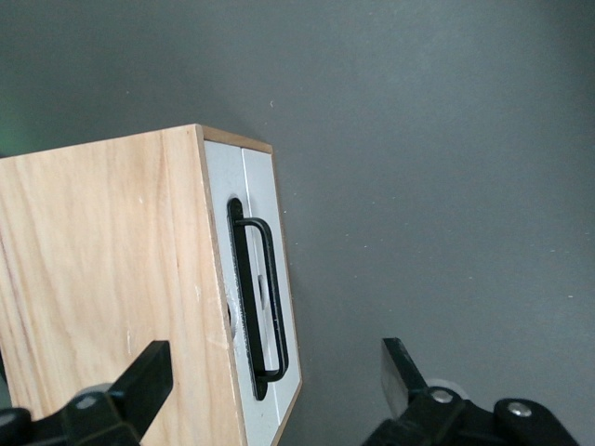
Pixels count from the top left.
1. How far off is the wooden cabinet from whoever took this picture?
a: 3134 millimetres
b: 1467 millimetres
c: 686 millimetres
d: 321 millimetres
d
